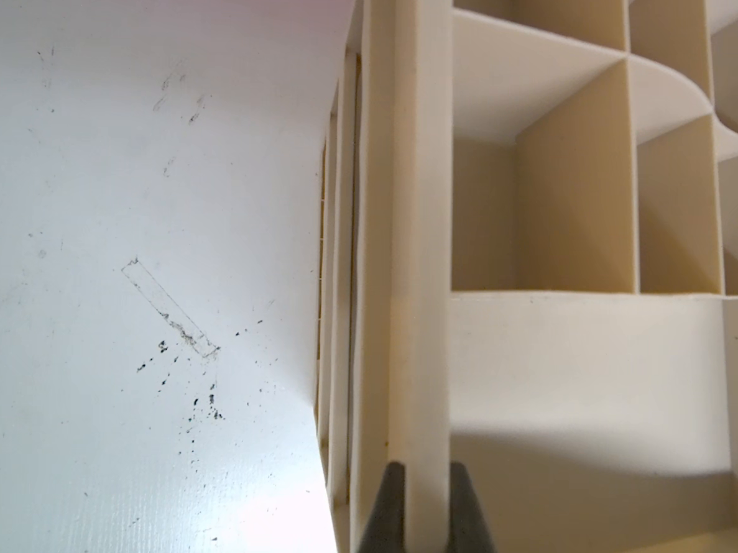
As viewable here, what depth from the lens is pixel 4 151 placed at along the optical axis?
1.042 ft

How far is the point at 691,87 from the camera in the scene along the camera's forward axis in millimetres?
125

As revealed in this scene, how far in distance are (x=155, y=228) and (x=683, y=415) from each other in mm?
348

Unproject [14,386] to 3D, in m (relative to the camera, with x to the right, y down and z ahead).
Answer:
(-0.230, 0.066, 0.316)

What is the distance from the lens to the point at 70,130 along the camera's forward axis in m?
0.325

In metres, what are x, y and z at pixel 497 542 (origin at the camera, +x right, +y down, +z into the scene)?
(0.053, 0.101, 0.170)

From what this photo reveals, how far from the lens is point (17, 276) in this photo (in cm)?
31.8

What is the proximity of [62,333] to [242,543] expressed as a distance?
191 millimetres

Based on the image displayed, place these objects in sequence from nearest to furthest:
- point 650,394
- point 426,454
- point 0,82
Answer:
point 426,454, point 650,394, point 0,82

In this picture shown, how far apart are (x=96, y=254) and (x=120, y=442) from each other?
12.5cm

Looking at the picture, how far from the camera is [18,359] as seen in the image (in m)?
0.317

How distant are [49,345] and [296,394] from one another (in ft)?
0.551

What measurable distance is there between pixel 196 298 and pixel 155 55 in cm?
17.7

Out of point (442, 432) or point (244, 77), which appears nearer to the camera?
point (442, 432)

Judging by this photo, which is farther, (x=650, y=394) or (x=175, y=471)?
(x=175, y=471)

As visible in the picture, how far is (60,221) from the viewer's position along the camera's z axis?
12.71 inches

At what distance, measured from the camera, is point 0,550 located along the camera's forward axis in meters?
0.313

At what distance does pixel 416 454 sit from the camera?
0.079m

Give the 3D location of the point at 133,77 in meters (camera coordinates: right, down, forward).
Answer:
(-0.173, -0.141, 0.333)

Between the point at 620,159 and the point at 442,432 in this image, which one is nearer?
the point at 442,432

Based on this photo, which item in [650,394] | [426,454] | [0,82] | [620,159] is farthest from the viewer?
[0,82]

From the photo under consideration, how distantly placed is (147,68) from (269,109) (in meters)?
0.090

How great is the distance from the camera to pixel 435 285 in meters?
0.081
